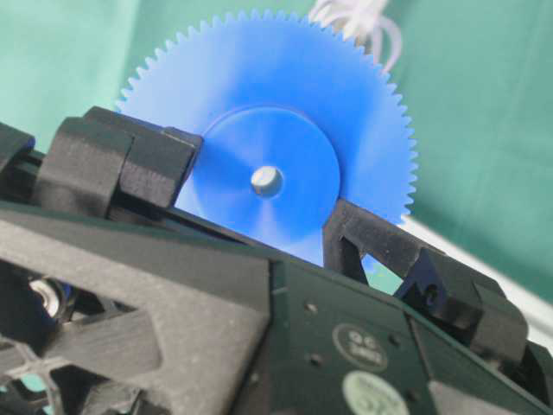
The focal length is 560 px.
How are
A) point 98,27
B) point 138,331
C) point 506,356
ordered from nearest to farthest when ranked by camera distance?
point 138,331, point 506,356, point 98,27

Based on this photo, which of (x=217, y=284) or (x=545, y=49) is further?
(x=545, y=49)

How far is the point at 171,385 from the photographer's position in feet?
0.298

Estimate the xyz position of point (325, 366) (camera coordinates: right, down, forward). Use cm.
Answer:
(0.8, 2.2, 8.4)

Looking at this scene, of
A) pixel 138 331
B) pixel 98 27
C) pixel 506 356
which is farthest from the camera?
pixel 98 27

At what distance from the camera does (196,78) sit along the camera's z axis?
0.561 ft

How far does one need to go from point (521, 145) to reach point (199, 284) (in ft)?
1.005

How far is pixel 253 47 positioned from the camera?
16.9 cm

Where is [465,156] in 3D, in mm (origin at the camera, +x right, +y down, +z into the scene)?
(117, -35, 341)

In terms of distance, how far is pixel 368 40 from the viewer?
1.031ft

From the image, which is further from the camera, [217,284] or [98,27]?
[98,27]

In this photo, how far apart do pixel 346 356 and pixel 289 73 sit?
0.106m

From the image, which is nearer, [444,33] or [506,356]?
[506,356]

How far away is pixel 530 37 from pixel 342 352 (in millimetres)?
306

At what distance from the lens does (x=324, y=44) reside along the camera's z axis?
0.170 meters

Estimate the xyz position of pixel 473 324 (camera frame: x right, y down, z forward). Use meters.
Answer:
(0.047, 0.026, 0.131)

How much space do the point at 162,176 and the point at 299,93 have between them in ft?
0.217

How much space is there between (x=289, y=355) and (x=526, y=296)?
0.328 metres

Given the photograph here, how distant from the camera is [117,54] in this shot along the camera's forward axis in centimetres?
29.5

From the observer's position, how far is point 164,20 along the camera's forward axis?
294 mm

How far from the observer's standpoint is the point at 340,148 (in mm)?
177

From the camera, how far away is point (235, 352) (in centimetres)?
9.0

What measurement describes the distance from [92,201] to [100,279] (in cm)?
2.9
